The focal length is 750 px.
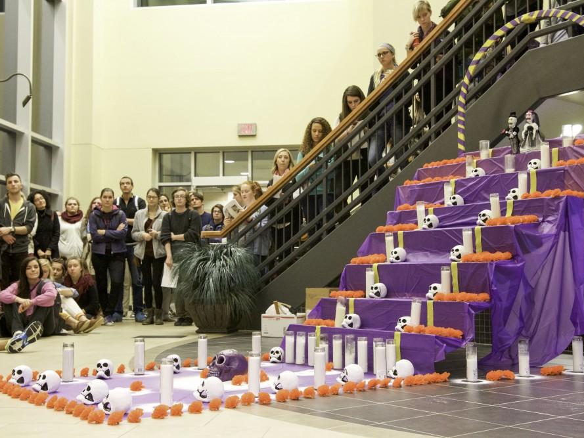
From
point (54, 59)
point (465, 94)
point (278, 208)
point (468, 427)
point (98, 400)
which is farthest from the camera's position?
point (54, 59)

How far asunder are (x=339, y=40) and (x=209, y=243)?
19.2ft

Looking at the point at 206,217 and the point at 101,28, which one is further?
the point at 101,28

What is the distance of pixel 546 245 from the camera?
491cm

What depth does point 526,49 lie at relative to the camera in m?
6.88

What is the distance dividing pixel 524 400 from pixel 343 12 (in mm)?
10135

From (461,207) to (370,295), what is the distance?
42.3 inches

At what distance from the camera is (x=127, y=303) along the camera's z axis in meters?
10.3

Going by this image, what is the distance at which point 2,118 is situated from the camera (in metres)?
11.1

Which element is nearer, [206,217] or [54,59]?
[206,217]

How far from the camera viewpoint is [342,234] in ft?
23.7

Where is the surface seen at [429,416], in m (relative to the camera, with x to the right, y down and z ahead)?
(0.61, 0.87, 3.33)

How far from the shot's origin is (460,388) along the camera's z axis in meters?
4.13

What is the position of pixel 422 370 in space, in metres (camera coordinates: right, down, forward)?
(0.78, 0.91, 4.53)

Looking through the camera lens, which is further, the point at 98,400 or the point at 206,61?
the point at 206,61

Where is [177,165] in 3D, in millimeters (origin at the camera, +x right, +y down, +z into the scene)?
(-2038, -949, 13398)

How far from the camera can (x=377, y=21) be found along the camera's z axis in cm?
1223

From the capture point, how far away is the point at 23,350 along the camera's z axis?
19.9 feet

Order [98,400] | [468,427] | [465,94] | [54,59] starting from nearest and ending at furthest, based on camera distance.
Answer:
[468,427]
[98,400]
[465,94]
[54,59]

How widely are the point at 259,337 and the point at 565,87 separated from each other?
3.55m

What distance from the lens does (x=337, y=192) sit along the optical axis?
7.44 meters

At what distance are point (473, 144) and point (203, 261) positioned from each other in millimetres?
2838

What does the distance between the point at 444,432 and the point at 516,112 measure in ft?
14.4
